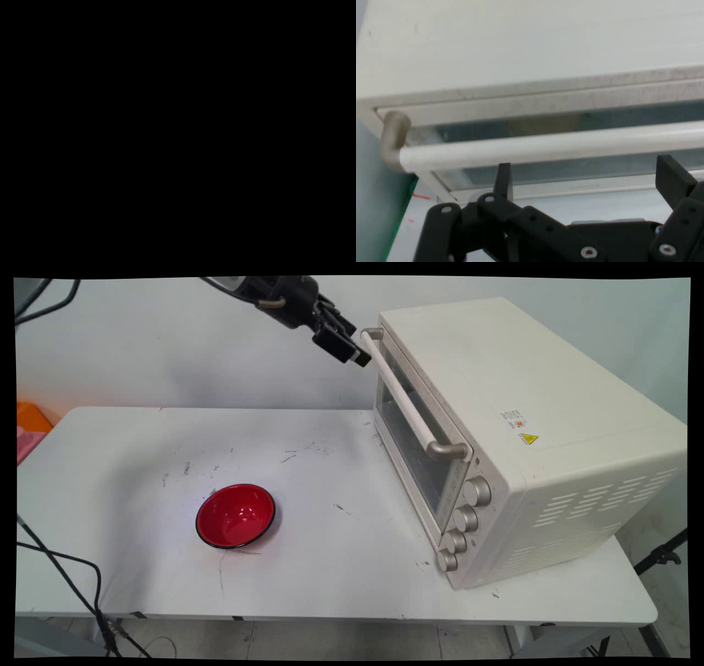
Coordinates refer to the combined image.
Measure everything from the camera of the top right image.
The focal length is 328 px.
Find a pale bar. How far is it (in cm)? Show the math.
Position in the image: (562, 146)
Edges: (550, 134), (553, 160)
Apparent size = sqrt((553 - 550)^2 + (160 - 134)^2) = 26 px
True size: about 2.2 cm
Depth = focal length * true size / apparent size = 328 * 2.2 / 26 = 27.8 cm
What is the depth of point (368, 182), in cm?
60.4
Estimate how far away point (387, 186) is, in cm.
65.3
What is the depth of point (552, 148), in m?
0.263
